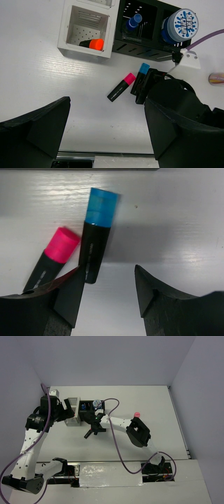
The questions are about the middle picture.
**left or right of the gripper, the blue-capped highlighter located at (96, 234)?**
left

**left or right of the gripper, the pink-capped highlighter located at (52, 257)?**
left

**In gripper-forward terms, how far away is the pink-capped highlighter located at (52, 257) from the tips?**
0.6 cm

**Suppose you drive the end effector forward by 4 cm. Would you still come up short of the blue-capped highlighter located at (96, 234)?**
no

